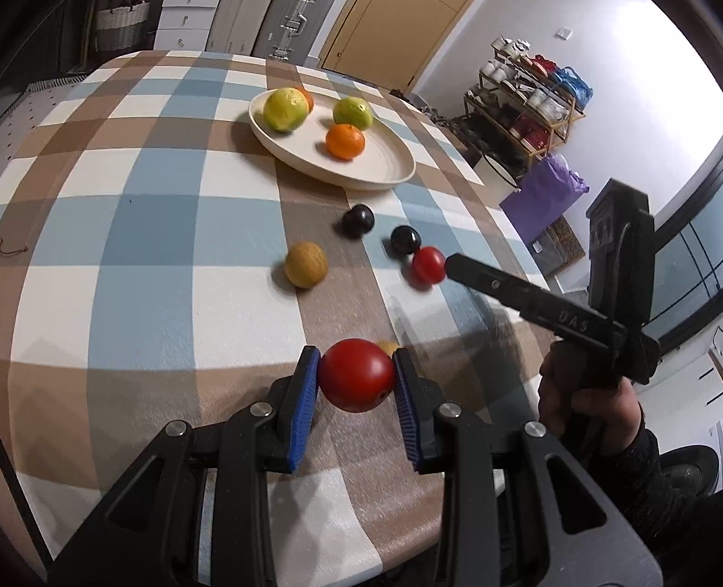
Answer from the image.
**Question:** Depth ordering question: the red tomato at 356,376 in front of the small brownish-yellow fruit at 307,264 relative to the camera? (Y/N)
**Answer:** Y

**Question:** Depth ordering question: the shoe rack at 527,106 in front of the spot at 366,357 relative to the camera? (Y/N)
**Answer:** N

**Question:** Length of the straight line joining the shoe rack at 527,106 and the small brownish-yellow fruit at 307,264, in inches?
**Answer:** 64.7

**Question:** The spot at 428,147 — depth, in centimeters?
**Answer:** 43.8

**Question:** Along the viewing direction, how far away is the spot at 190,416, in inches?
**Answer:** 4.5

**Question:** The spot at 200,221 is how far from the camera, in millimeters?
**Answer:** 171

